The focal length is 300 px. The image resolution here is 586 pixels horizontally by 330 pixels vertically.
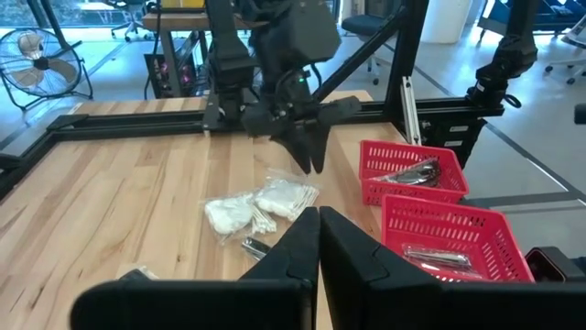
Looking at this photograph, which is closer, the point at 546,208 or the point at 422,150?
the point at 422,150

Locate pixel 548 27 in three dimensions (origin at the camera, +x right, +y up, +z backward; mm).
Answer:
(3416, 1897, -3960)

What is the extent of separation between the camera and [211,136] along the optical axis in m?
0.631

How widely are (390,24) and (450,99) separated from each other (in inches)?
11.17

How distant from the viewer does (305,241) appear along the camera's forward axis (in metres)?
0.075

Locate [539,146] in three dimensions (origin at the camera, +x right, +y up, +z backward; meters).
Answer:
(1.821, 0.160, -2.178)

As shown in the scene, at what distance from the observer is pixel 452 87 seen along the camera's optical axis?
9.503 ft

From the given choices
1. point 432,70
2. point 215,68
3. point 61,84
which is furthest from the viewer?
point 432,70

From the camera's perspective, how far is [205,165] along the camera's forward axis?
0.549 metres

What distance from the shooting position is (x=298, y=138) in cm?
42.3

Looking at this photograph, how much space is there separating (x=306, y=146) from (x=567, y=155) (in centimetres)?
252.9

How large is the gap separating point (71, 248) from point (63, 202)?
114 millimetres

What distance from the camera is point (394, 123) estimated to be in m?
0.674

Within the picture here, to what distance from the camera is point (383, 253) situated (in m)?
0.069

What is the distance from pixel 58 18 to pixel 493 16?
5625 mm

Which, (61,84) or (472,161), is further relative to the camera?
(61,84)

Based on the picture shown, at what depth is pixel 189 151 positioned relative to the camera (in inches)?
23.03

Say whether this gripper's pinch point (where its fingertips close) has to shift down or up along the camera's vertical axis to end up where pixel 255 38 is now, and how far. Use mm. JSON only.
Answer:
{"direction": "up", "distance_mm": 186}

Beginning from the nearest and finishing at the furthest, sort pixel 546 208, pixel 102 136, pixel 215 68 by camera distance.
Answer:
pixel 215 68 → pixel 102 136 → pixel 546 208

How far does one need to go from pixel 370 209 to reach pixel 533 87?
3.671m

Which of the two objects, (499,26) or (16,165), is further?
(499,26)

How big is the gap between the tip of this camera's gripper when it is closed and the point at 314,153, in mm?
325

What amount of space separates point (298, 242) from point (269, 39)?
0.332 meters

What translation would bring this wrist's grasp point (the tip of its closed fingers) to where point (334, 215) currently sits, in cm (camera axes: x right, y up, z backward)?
(0.3, 0.4, 1.5)

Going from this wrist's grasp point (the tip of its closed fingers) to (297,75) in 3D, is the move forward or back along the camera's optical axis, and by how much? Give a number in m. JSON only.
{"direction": "forward", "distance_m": 0.273}

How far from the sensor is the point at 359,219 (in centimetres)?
44.3

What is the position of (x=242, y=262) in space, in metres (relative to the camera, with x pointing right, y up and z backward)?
(-0.068, -0.122, -0.382)
